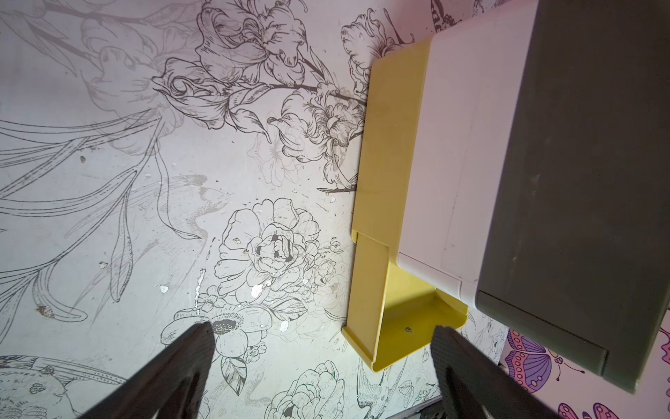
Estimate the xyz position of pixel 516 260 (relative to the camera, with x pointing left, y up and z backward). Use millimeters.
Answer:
(-116, -31, -142)

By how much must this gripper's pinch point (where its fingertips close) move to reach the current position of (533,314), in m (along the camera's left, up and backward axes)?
(-0.120, -0.008, -0.040)

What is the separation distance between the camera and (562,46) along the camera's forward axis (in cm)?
12.7

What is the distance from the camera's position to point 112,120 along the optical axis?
0.528 feet

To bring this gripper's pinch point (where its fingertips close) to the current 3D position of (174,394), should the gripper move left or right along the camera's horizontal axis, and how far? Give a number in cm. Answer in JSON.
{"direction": "left", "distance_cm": 4.5}

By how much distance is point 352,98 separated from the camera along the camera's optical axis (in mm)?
253

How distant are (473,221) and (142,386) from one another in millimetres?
186

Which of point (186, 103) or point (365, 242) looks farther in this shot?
point (365, 242)

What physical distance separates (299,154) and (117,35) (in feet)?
0.49

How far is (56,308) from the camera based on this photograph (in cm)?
16.4

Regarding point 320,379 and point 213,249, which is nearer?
point 213,249

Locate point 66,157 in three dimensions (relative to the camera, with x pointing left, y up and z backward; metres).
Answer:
(0.168, 0.029, -0.153)

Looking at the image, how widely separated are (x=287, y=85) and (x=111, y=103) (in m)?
0.13

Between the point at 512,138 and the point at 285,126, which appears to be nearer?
the point at 512,138

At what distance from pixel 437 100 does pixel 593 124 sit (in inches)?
3.72

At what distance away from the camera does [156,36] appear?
6.48 inches

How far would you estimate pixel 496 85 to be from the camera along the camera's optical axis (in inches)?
6.03

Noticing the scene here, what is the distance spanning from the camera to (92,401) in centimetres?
18.5

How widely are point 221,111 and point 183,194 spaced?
7.0 cm

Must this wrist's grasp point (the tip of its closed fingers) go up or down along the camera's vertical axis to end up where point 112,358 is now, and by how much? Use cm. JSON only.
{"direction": "down", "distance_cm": 6.3}

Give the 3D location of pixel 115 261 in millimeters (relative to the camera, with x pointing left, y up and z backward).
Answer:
(156, -39, -176)

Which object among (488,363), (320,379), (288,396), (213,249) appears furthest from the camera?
(320,379)

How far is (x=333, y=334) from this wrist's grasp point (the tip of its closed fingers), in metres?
0.23

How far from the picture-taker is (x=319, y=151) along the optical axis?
0.803ft

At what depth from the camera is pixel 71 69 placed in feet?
0.48

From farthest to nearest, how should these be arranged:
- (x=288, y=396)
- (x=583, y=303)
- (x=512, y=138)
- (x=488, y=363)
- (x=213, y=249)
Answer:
(x=288, y=396)
(x=213, y=249)
(x=512, y=138)
(x=583, y=303)
(x=488, y=363)

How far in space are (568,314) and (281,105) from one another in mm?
238
